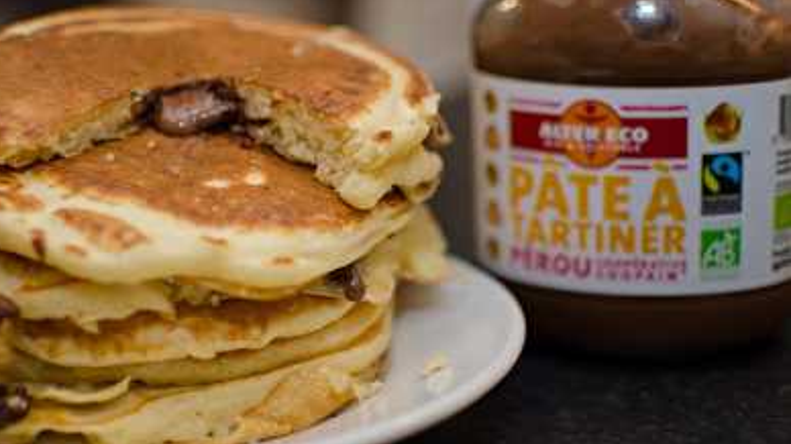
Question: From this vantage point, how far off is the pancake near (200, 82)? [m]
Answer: ~0.42 meters

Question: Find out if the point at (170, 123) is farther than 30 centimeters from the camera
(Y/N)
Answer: Y

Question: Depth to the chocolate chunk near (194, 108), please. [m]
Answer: ~0.41 meters

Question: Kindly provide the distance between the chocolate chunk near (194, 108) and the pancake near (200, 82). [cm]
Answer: ~1 centimeter

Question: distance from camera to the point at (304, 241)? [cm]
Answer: ~37 centimeters

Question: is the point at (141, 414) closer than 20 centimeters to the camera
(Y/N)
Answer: N

